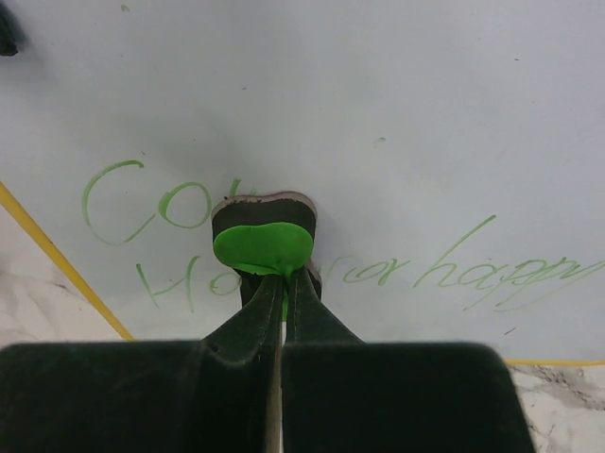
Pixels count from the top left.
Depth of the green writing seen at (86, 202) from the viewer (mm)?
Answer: 138 millimetres
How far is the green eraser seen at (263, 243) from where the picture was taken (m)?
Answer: 0.130 metres
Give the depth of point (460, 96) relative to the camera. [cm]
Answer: 10.2 centimetres
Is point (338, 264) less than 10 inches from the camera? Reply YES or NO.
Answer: YES
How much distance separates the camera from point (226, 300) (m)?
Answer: 0.199 metres
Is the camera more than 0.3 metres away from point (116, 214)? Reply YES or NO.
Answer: NO
